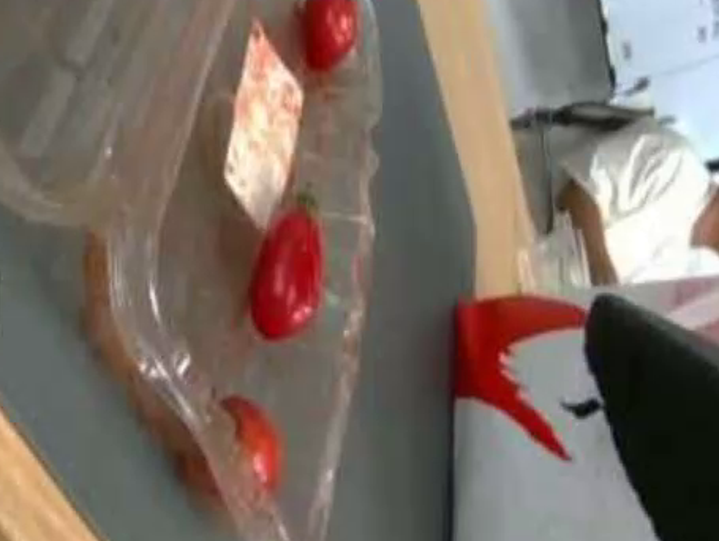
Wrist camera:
Q: Can you tell me whether the point at (536, 68) or the tray at (138, 65) is closer to the camera?
A: The tray at (138, 65)
Q: Report the depth value at the point at (716, 78).
A: About 337 cm
Q: whats closer to the camera the point at (696, 497) or the point at (490, 431)
A: The point at (696, 497)
